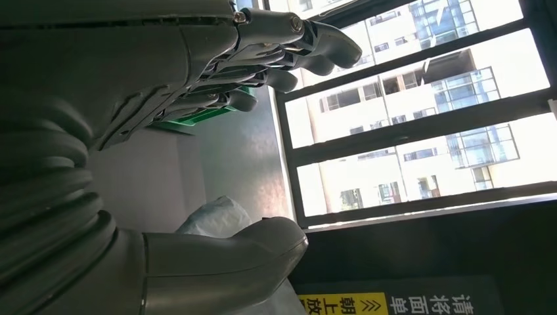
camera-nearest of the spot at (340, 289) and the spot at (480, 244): The spot at (480, 244).
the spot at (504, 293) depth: 7.8 in.
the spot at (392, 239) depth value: 9.0 in.
